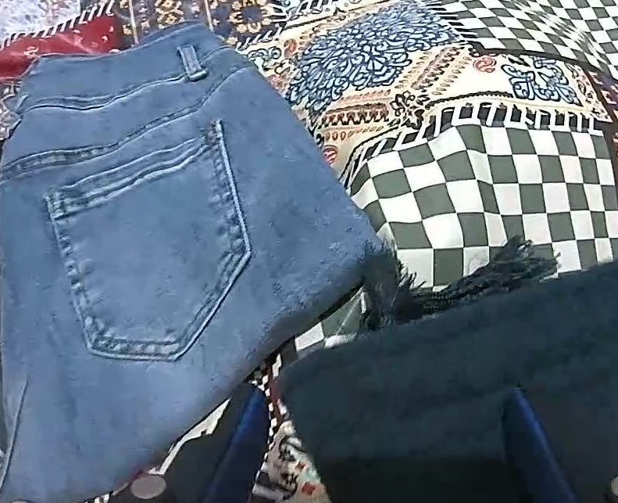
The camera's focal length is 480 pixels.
Between the surface at <383, 128> and the surface at <55, 33>, which is at greater depth?
surface at <55, 33>

Using depth, how far is the surface at <51, 240> from the surface at <55, 33> in cm?
25.5

depth check: the surface at <391, 462> beyond the surface at <51, 240>? Reply YES or NO.
NO.

Say the depth of the surface at <21, 466>. Give it in cm.
20.1

Tell me the distance from the viewpoint to the surface at <511, 436>. Give it in cm.
9.4

